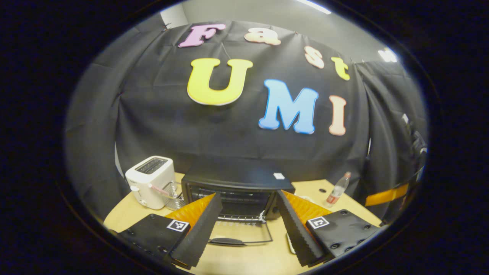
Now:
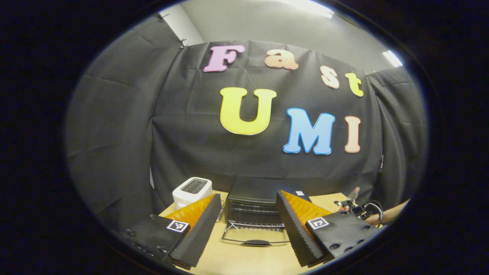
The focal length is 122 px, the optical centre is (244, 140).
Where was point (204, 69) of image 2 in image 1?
[180, 45]
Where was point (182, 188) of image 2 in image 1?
[137, 169]
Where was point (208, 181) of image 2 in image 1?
[169, 161]
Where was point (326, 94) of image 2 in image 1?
[309, 71]
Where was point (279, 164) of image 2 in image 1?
[253, 141]
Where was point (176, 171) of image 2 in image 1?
[140, 150]
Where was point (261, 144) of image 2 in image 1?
[233, 118]
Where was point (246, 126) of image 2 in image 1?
[216, 96]
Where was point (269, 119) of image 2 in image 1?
[242, 88]
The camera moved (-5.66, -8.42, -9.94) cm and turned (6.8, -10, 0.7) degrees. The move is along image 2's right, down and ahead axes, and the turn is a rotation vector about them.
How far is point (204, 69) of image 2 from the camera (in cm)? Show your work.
Same point in image 1: (180, 45)
Lens distortion: too large to triangulate
Estimated depth: about 74.7 cm
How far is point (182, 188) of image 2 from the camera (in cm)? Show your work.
Same point in image 1: (137, 169)
Lens distortion: too large to triangulate
Estimated depth: about 46.0 cm
